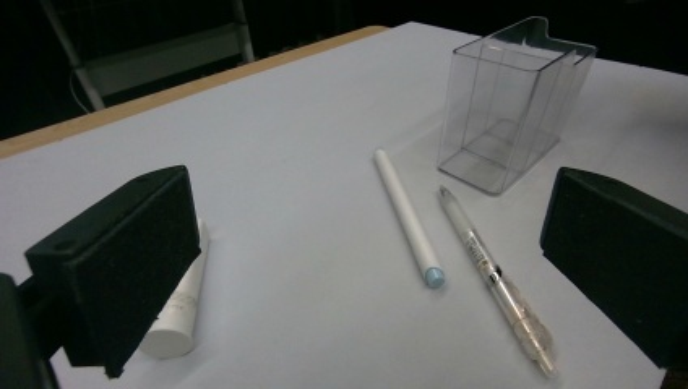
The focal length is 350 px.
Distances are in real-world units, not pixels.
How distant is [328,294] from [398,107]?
0.850 ft

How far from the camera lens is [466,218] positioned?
251mm

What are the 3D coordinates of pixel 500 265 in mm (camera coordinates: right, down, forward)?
(102, 46, 228)

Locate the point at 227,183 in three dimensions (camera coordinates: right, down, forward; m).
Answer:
(-0.102, -0.010, 0.310)

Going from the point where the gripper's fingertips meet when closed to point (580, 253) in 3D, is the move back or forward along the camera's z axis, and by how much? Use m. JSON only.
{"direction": "back", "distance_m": 0.032}

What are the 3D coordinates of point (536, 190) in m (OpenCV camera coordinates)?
(0.155, -0.004, 0.283)

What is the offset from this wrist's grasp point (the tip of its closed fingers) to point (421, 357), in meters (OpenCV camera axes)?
(0.030, 0.083, 0.072)

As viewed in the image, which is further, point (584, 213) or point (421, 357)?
point (421, 357)

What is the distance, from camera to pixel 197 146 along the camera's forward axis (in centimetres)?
36.0

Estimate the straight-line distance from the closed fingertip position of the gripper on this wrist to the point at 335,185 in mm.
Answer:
189

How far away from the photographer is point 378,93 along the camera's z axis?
439 mm

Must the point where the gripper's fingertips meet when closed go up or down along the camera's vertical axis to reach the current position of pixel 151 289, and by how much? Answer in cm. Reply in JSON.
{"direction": "down", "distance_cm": 1.7}

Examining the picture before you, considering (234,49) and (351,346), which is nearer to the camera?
(351,346)

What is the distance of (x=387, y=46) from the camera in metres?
0.58

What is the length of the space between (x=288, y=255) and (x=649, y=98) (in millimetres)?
444

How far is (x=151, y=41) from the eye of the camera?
182.2cm

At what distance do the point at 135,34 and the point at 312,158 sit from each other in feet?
6.31

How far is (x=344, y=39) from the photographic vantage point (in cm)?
67.1

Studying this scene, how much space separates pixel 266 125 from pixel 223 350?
0.26m

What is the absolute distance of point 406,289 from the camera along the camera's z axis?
21.7 centimetres

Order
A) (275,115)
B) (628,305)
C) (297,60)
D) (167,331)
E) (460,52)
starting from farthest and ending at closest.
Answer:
(297,60), (275,115), (460,52), (167,331), (628,305)

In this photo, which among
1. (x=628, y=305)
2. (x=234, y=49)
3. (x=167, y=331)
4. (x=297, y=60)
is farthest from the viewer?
(x=234, y=49)

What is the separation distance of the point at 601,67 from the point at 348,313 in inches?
19.85

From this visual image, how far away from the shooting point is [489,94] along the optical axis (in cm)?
24.1

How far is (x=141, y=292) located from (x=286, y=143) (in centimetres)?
29.7

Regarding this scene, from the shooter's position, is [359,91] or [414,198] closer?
[414,198]

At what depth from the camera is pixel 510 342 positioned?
188 millimetres
